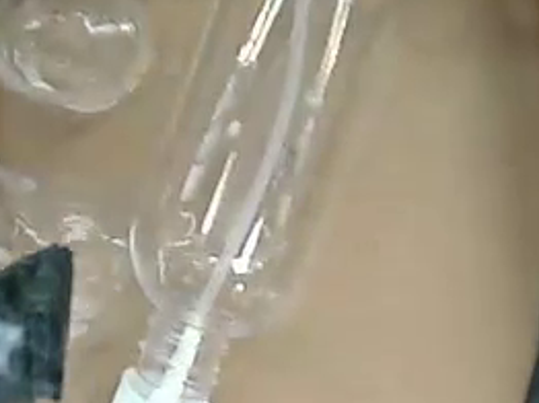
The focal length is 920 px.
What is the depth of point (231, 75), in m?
0.23
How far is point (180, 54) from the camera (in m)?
0.24
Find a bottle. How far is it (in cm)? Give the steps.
Position in the image: (284, 11)
Opposite edges: (143, 207), (301, 266)
Span in the image = √((301 − 143)² + (266 − 207)²) = 169 px
Physical span ≈ 4.2 cm
Depth = focal length × physical span / span in the image = 920 × 4.2 / 169 = 22.9 cm
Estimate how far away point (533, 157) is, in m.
0.21
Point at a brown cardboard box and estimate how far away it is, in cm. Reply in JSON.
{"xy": [494, 165], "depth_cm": 21.5}
